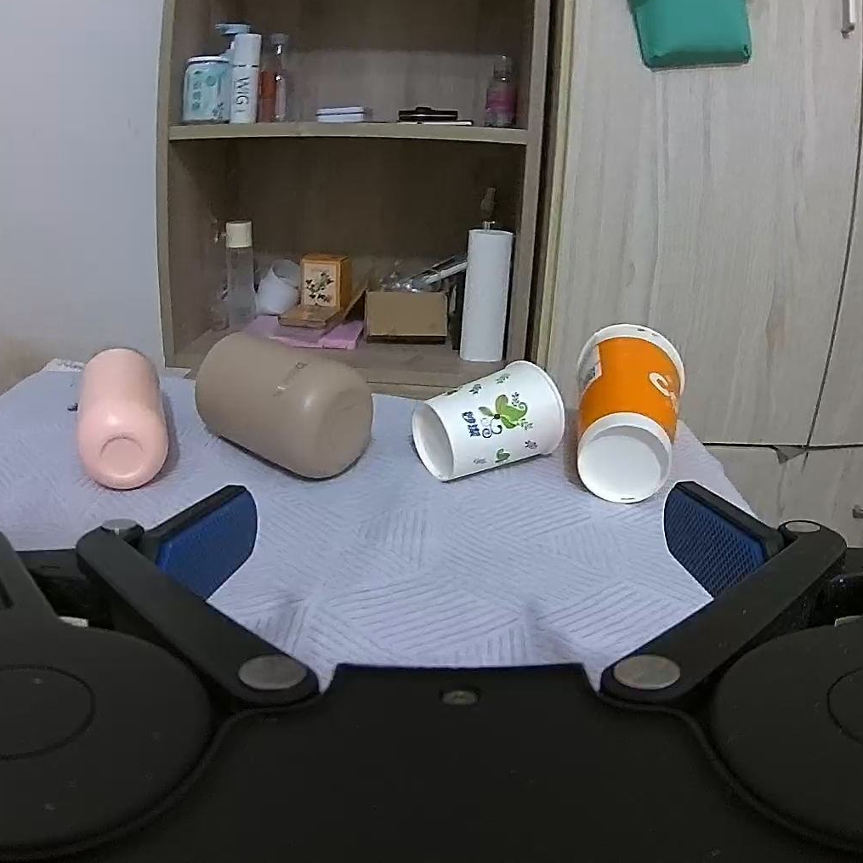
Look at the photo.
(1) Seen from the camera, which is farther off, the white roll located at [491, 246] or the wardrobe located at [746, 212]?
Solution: white roll
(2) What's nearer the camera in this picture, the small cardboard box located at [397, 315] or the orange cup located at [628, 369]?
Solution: orange cup
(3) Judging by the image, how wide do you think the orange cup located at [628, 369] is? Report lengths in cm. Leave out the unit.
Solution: 6.7
